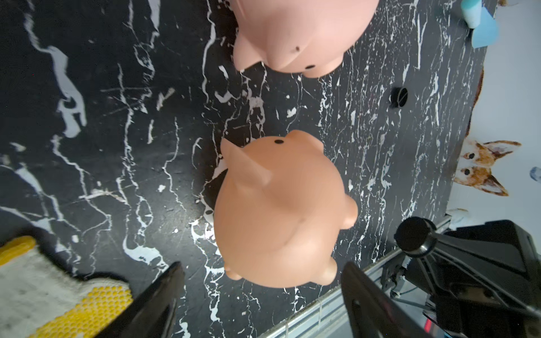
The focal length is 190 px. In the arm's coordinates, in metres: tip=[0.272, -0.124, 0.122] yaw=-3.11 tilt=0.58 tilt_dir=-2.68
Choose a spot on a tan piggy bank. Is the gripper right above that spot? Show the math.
Tan piggy bank: at (278, 210)
Where the gripper would land: (236, 235)
Offset right in the image ~ 0.021 m
Offset up in the image ~ 0.018 m
Image right, in the arm's axes = (cos(yaw), sin(yaw)) = (cos(-3.11), sin(-3.11)) = (-1.000, -0.032)
Image up, in the arm's axes = (-sin(yaw), cos(yaw)) = (0.032, -1.000)
Move = offset right * image right + offset up * image up = 0.021 * (-1.000, -0.032) + 0.018 * (0.032, -1.000) = (-0.020, -0.019) m
Goal = tip + move = (0.272, -0.124) + (-0.020, -0.019) = (0.252, -0.143) m
Length of the move = sqrt((-0.020)**2 + (-0.019)**2) = 0.028 m
Lined up (within 0.02 m)? 0.028 >= 0.02, so no
